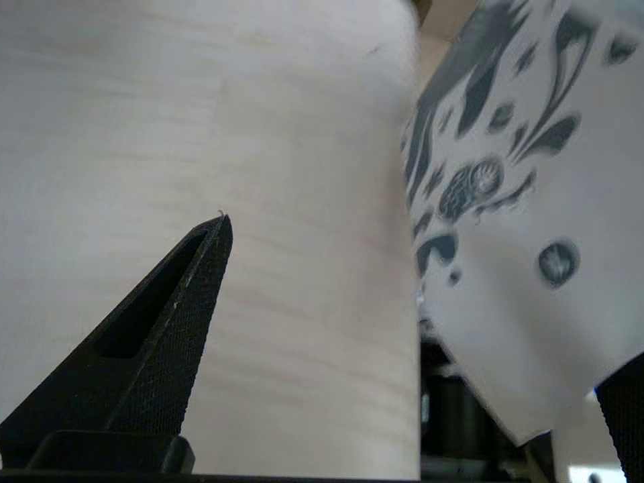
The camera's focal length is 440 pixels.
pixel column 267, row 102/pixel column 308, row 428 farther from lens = pixel column 267, row 102
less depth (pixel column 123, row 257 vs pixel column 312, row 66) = pixel column 123, row 257
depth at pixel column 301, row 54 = 28.3 cm
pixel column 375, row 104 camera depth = 27.9 cm
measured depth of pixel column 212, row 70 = 26.2 cm
